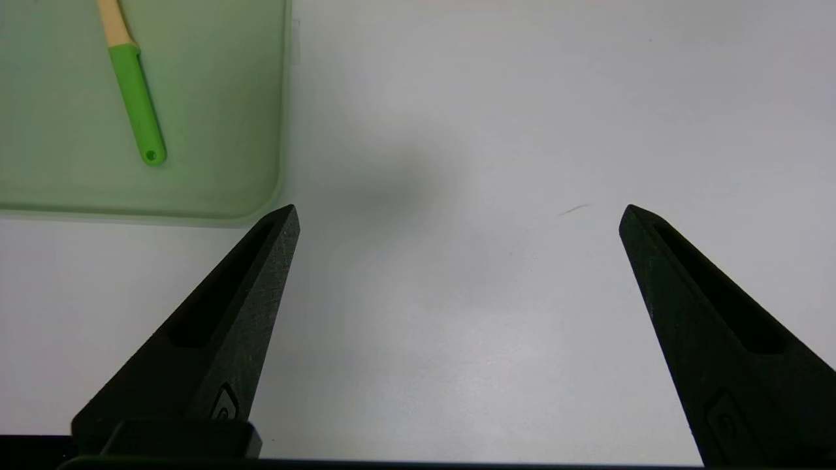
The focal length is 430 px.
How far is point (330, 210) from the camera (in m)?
0.29
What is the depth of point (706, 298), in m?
0.08
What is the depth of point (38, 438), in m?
0.28
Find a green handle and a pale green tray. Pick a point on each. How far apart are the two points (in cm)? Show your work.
Green handle: pixel (126, 51), depth ≈ 26.5 cm
Pale green tray: pixel (213, 43), depth ≈ 28.0 cm
Gap in the image plane ≈ 4.9 cm
Depth gap = 28.0 - 26.5 = 1.5 cm
Straight-line distance = √(gap in the image plane² + depth gap²) = √(4.9² + 1.5²) = 5.1 cm
